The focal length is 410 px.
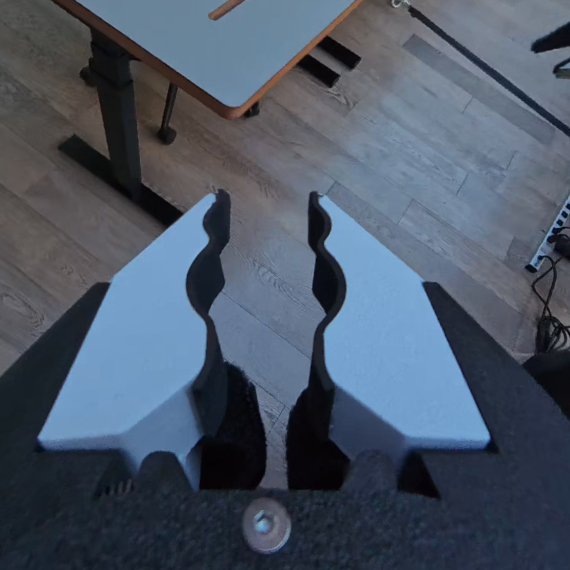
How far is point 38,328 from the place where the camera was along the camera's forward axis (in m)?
1.173

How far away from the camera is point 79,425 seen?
6.7 centimetres

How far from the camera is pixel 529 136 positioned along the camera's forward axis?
6.668 ft

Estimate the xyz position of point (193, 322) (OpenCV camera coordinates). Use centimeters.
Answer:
(-1.9, 0.7, 8.4)

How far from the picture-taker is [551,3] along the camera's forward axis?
257.6cm

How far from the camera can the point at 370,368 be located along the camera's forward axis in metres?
0.077

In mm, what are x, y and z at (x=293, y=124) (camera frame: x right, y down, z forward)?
(33, -693, 1674)

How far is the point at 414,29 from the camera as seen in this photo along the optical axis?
2.118 m

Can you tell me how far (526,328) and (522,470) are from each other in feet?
5.878

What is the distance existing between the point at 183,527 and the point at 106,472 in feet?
0.053

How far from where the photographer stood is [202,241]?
107mm

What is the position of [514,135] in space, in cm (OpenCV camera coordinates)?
(114.9, -76.7, 201.1)

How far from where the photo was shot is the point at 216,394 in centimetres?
7.4

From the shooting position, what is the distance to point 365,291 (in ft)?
0.308

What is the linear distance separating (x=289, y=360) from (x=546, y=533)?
4.246 ft
